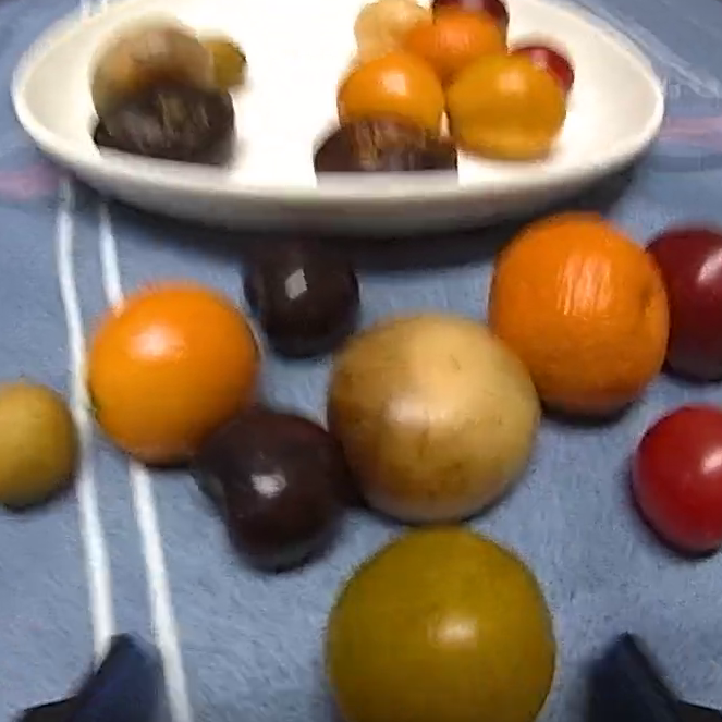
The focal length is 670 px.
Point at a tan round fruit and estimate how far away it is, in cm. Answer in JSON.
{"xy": [436, 412], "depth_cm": 12.5}
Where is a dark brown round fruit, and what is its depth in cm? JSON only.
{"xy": [303, 293], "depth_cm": 15.5}
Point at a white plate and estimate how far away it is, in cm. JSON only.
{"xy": [291, 8], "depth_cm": 29.3}
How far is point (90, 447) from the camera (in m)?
0.148
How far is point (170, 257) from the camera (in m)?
0.180
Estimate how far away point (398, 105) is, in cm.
19.2
